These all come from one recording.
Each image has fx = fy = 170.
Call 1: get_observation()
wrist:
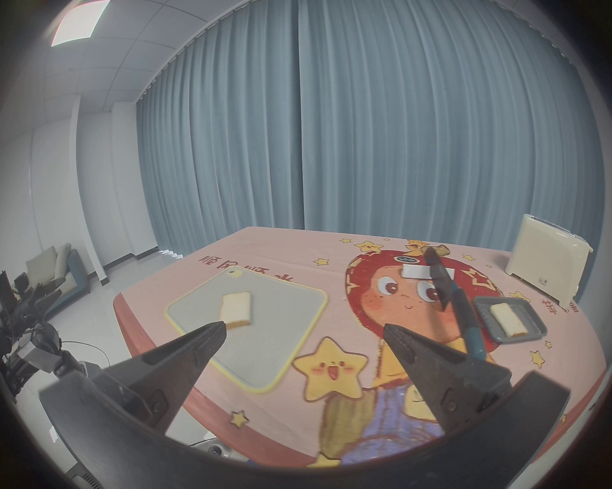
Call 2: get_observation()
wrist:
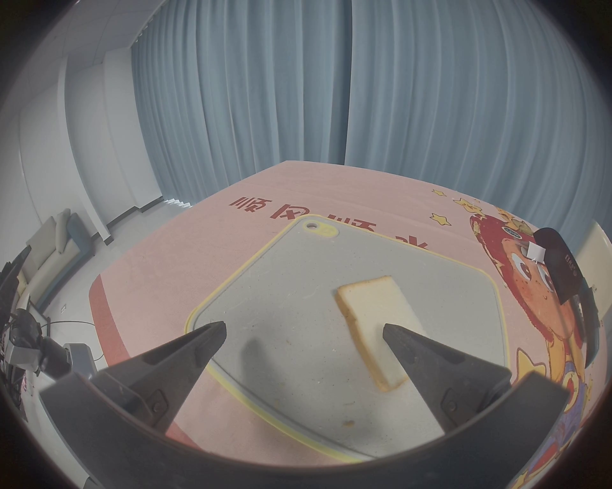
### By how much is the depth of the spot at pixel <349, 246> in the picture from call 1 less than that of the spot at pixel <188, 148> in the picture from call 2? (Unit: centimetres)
89.3 centimeters.

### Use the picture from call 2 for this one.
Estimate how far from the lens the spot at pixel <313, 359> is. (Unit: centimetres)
9.2 centimeters.

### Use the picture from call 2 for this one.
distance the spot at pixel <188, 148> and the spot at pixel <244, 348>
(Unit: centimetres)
204.9 centimeters.

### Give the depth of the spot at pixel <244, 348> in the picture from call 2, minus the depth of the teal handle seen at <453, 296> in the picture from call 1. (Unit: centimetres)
-7.7 centimeters.

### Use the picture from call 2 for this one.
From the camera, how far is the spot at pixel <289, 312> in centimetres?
11.8 centimeters.

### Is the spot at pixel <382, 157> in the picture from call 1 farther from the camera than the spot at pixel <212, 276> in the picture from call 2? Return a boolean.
True

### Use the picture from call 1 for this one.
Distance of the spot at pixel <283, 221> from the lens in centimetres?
125.0 centimeters.

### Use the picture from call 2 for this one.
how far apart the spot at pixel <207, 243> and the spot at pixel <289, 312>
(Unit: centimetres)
13.9 centimeters.

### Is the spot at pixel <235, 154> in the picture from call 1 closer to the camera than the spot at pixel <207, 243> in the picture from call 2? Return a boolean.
False

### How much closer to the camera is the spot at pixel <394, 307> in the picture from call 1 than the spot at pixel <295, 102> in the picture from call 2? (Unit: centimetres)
54.4 centimeters.

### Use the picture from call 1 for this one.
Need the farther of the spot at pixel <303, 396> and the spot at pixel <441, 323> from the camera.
The spot at pixel <441, 323>.

